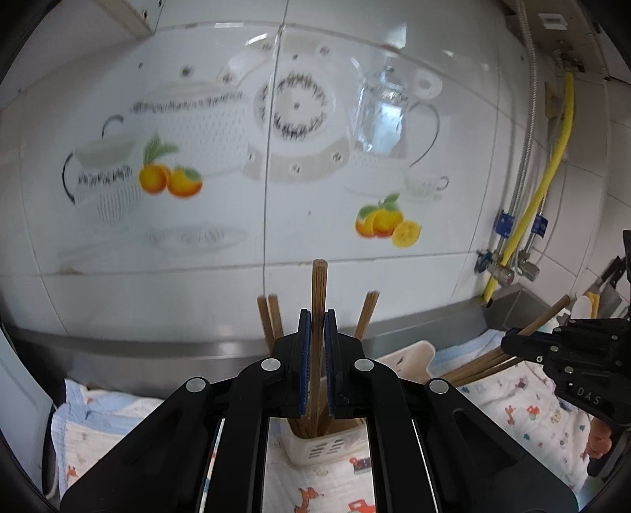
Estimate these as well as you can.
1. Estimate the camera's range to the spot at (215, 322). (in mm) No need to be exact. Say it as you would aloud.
two hundred seventy-two millimetres
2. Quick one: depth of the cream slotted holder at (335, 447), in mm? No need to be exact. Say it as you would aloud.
two hundred two millimetres
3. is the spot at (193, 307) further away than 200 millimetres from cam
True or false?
true
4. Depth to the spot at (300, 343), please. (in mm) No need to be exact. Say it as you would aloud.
ninety-six millimetres
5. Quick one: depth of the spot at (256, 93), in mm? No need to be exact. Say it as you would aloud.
one hundred seventy-seven millimetres
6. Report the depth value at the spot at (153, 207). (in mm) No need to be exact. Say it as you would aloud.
one hundred ninety-two millimetres
